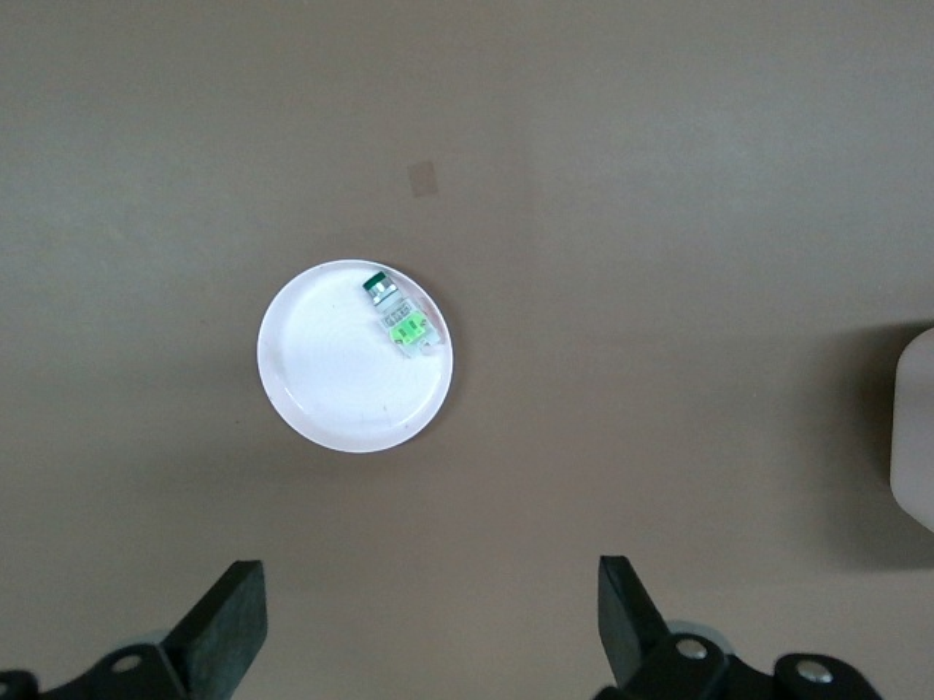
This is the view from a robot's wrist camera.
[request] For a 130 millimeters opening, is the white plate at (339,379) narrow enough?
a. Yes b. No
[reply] b
